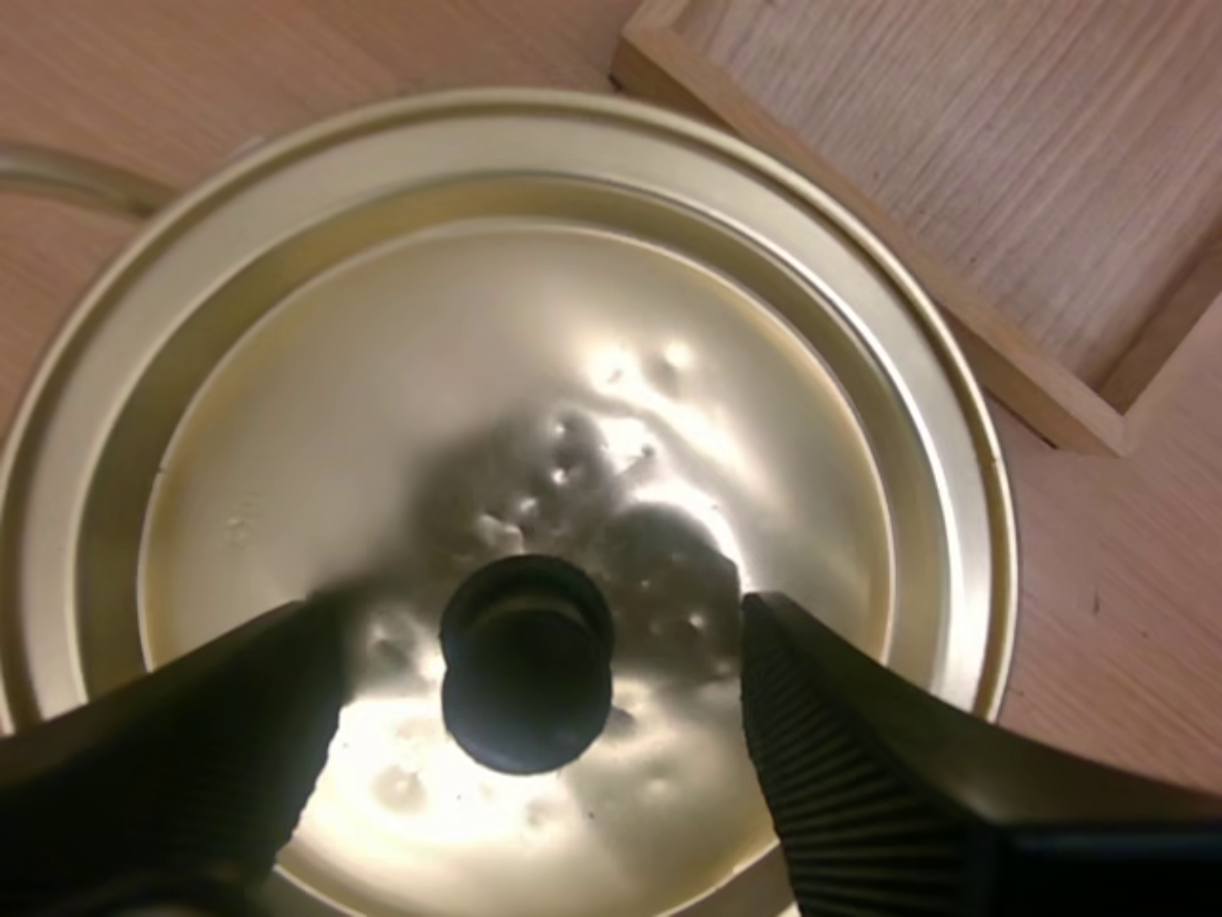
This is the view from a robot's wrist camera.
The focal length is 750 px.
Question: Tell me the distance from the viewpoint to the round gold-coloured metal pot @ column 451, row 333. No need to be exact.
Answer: About 0.13m from the camera.

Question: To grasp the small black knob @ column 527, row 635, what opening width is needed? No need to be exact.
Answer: Just about 0.02m.

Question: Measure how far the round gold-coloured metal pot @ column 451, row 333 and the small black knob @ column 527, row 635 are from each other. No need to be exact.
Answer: The distance is about 0.06m.

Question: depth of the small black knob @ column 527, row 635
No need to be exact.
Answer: Around 0.11m.

